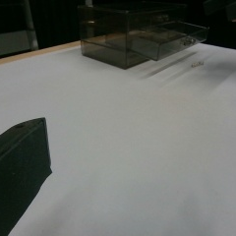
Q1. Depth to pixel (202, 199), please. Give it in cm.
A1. 17.5 cm

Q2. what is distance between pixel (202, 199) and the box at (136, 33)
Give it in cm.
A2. 32.5 cm

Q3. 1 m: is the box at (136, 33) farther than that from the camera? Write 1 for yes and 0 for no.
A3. 0

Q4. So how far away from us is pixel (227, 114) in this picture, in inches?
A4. 11.2 in

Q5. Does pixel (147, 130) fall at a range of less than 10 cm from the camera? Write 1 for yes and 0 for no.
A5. 0

